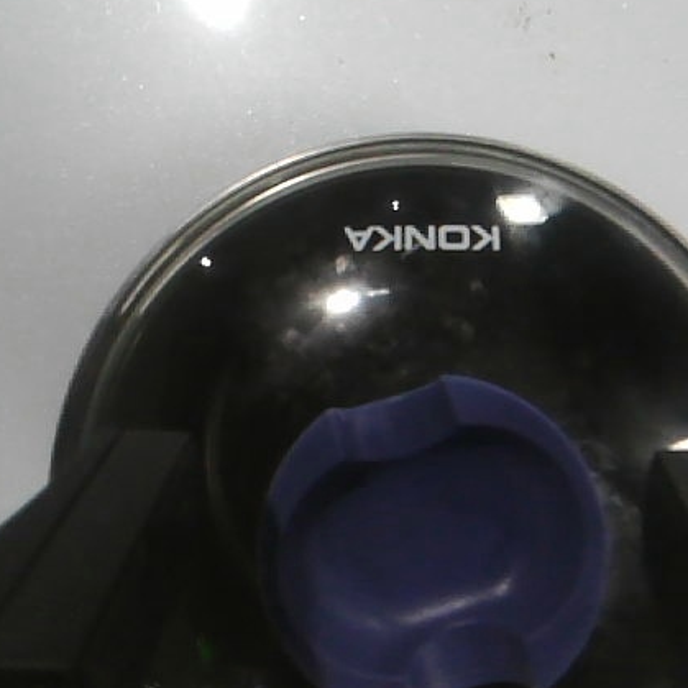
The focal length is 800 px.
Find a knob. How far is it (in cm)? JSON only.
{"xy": [435, 549], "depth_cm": 14.6}
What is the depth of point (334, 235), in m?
0.180
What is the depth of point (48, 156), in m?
0.284
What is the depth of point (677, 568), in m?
0.097
